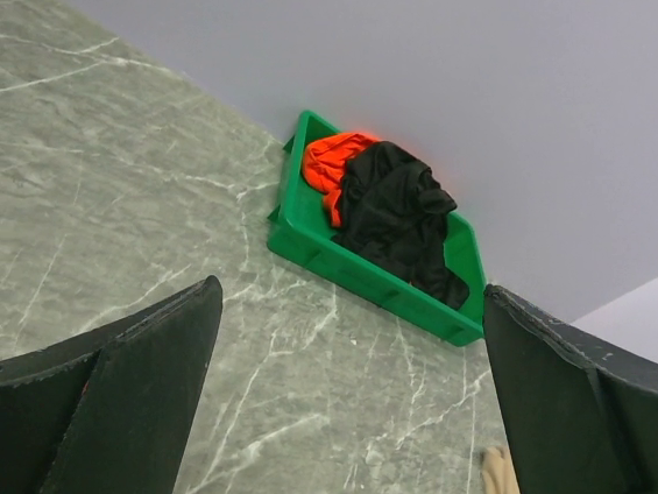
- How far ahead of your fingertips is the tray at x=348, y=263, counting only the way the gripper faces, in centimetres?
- Looks like 23.7 centimetres.
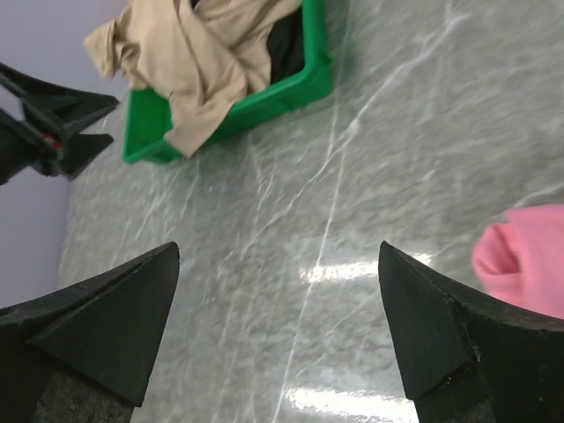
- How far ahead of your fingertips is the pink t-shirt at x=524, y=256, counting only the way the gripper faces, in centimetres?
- Looks like 3.5 centimetres.
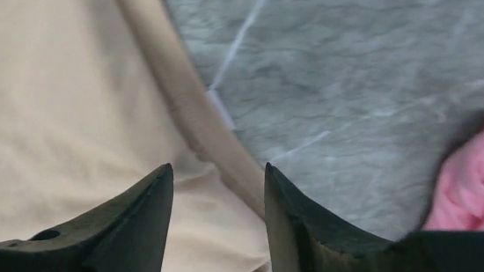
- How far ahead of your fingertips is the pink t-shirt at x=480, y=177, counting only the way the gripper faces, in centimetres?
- Looks like 3.4 centimetres.
